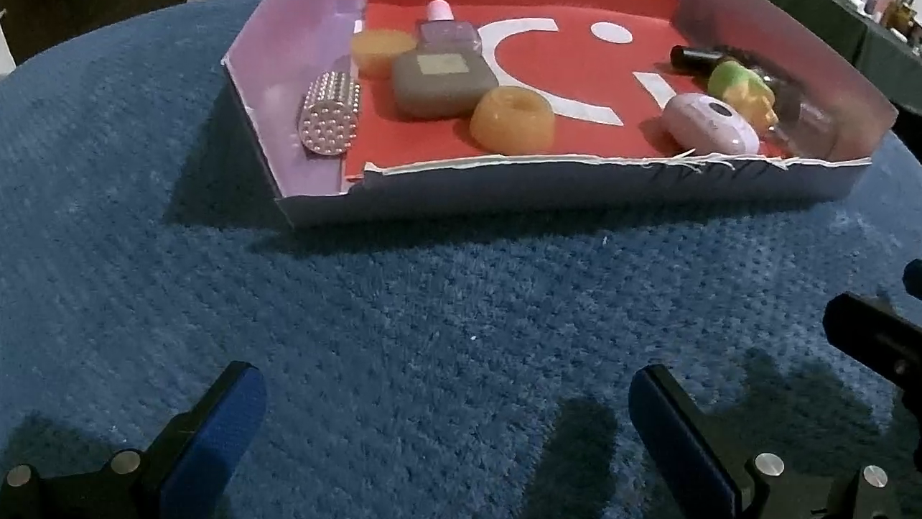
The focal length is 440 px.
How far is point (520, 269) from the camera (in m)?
0.149
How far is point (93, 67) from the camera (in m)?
0.262
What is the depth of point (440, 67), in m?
0.198
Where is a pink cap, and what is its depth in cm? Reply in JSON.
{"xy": [440, 8], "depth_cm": 25.9}
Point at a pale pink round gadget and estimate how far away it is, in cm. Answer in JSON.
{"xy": [710, 123], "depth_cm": 17.6}
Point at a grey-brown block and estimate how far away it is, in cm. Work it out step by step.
Position in the image: (441, 84)
Edge pixels: (393, 84), (497, 84)
Size in the image = 497 - 393 = 104 px
Actual size ≈ 4.8 cm
Depth = focal length · actual size / size in the image = 440 · 4.8 / 104 = 20.3 cm
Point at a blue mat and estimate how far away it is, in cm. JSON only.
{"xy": [411, 343], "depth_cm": 13.0}
